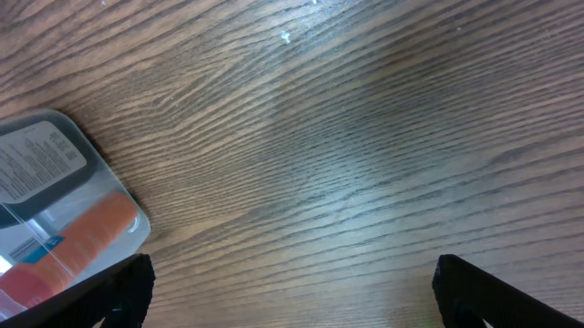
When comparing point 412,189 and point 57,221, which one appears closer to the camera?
point 412,189

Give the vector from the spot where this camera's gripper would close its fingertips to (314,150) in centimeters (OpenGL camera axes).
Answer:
(1.5, 4.2, -7.8)

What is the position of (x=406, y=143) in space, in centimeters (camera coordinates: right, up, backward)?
(6.3, 1.0, -16.0)

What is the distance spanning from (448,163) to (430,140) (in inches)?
0.68

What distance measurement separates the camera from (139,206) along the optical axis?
224 mm

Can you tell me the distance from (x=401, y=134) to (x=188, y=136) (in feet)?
0.416

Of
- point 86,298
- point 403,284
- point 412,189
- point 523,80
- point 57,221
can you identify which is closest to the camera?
point 86,298

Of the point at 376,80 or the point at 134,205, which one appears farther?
the point at 134,205

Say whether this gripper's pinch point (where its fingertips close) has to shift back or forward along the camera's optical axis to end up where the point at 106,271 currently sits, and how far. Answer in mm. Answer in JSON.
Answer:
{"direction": "back", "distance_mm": 17}

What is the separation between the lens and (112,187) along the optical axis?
0.220 meters

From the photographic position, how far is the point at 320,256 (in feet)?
0.697

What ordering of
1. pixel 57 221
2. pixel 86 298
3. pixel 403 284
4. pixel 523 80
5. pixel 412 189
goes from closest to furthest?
pixel 86 298
pixel 523 80
pixel 412 189
pixel 403 284
pixel 57 221

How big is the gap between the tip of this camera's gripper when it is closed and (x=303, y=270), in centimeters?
13.6

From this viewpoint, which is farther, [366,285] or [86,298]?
[366,285]

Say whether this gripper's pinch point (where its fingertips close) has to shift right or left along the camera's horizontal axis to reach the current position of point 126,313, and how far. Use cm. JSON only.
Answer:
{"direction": "left", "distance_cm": 4.6}

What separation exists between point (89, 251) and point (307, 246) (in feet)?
0.449

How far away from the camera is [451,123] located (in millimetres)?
150

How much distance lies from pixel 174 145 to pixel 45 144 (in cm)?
7.1

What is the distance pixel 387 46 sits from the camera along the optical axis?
0.139 m

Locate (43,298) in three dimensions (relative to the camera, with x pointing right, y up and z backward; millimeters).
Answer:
(-125, -69, -149)

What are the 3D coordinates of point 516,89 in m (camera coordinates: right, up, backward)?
(0.105, 0.034, -0.136)

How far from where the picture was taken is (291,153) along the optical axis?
0.582 feet

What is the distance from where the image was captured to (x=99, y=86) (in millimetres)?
183

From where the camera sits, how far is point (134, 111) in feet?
0.612

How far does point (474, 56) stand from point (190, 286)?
0.881ft

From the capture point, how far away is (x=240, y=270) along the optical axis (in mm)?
238

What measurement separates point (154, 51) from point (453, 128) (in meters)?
0.166
